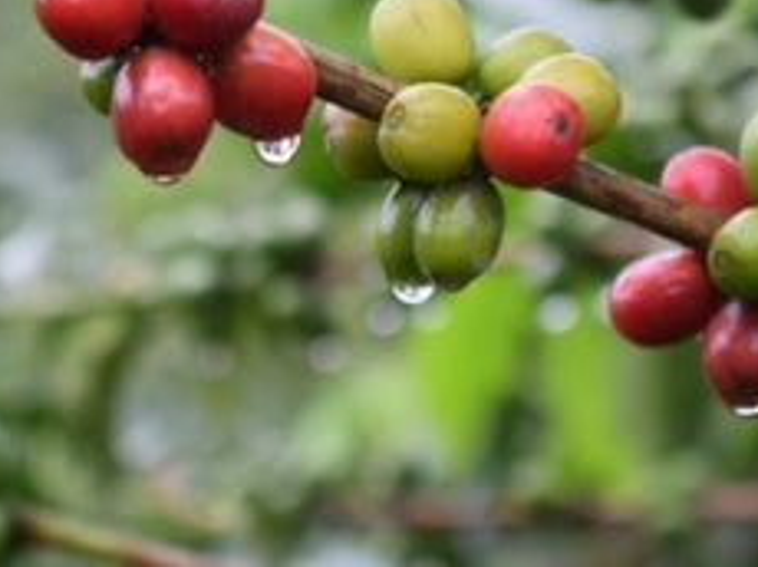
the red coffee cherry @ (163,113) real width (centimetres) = 1
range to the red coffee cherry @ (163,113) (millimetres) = 346
